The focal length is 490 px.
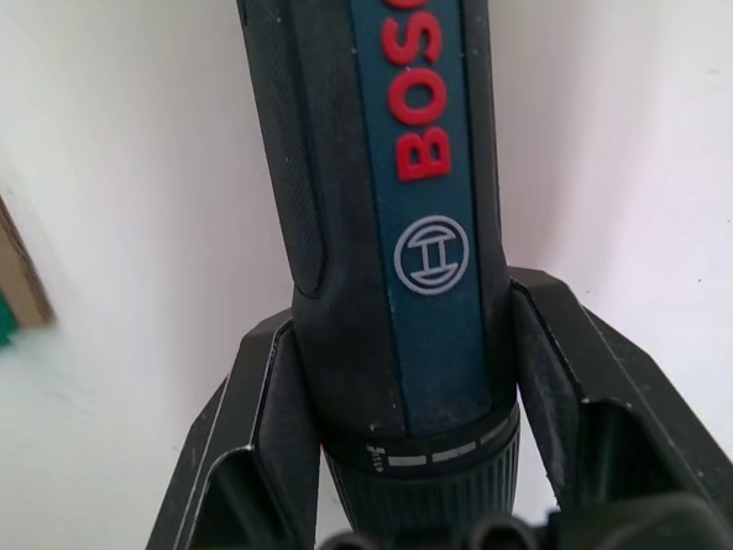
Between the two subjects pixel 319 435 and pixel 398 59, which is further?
pixel 319 435

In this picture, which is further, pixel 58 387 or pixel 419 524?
pixel 58 387

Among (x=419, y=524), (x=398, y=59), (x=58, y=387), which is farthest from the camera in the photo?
(x=58, y=387)

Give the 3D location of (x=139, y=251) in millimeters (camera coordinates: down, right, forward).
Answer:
(-5, -50, 106)

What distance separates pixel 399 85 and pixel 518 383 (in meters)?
0.055

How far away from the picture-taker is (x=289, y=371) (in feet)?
0.255

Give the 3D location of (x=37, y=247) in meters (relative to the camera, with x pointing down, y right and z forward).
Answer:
(-0.006, -0.077, 0.112)

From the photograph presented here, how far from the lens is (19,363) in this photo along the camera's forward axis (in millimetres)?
126

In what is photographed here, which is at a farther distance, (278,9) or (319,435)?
(319,435)

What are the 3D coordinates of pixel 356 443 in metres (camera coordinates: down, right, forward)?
(0.028, -0.002, 0.080)

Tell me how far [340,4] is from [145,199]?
62 millimetres

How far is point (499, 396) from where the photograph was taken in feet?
0.263

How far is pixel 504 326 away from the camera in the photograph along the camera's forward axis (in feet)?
0.258

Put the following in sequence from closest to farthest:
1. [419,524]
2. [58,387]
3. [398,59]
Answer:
1. [398,59]
2. [419,524]
3. [58,387]

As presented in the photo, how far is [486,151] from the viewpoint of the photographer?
68 mm

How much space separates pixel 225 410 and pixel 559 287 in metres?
0.055

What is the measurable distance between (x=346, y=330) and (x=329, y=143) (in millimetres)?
27

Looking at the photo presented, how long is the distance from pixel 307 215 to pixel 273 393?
0.085 ft

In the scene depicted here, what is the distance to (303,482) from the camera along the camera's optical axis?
7.4 cm

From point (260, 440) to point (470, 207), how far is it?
4.3 centimetres

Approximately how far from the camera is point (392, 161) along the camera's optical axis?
64 millimetres

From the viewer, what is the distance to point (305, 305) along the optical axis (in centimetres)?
7.5

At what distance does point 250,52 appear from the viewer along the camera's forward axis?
2.64 inches
